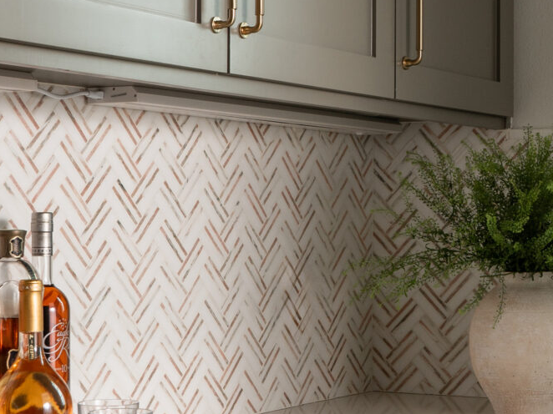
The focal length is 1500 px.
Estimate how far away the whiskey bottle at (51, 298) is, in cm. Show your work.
Endpoints: (42, 211), (65, 385)
Real span: about 21.9 cm
Span in the image = sqrt((65 - 42)^2 + (385 - 211)^2) = 176 px
Depth = focal length * real span / span in the image = 1500 * 21.9 / 176 = 186.6 cm
